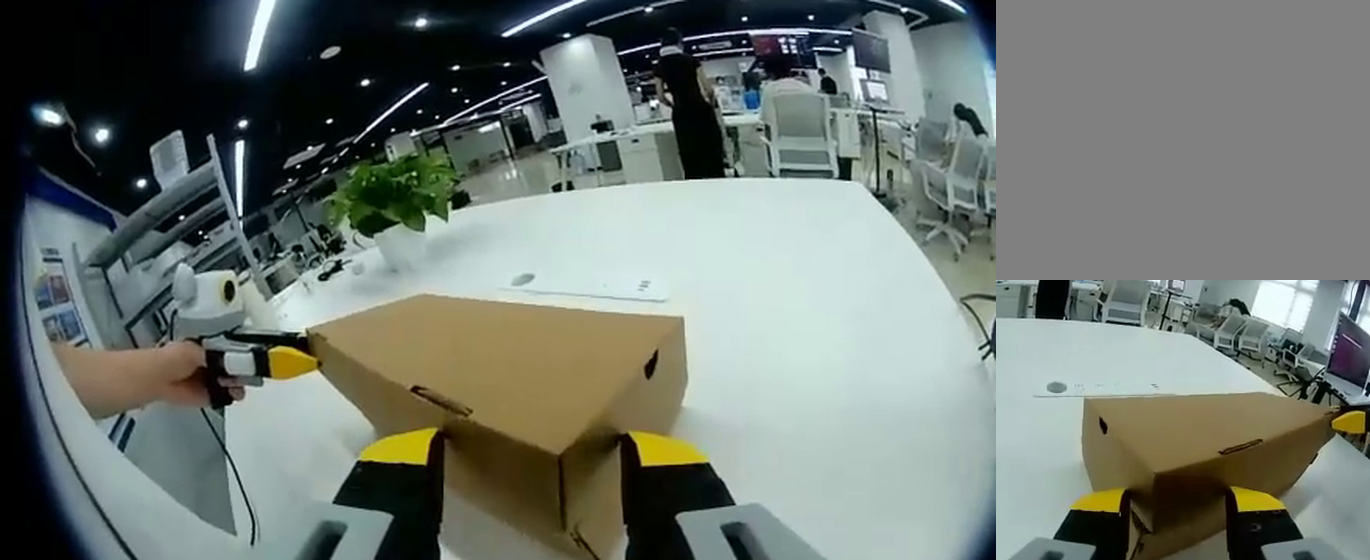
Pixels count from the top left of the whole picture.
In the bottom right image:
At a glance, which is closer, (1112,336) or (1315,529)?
(1315,529)

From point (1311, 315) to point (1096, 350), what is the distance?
4.935 m

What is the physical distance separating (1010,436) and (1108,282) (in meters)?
2.322

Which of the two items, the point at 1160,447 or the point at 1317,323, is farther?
the point at 1317,323

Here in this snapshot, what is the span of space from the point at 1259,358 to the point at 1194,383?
14.112ft

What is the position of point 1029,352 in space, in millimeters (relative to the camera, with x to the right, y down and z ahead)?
(-385, -157, 449)

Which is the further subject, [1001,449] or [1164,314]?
[1164,314]

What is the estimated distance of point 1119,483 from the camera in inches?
5.16

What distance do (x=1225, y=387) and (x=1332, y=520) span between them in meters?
0.449

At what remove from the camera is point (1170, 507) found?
0.356 ft

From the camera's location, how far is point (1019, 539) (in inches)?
5.83

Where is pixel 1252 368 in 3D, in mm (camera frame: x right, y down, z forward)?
(1272, -908, 3896)

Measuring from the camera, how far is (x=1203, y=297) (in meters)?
6.007

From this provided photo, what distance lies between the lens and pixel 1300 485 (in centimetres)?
34.0

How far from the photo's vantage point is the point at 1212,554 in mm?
207

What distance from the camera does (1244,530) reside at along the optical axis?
0.076 meters

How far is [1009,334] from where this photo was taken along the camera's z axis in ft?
1.654
